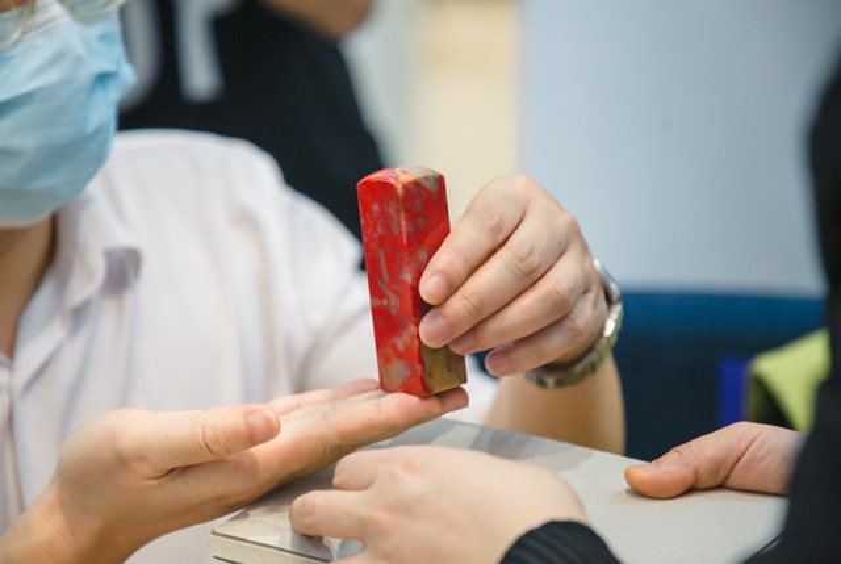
Input: Let me know the length of the red stone seal. (Unit: metres) Format: JSON
Output: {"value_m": 0.088}
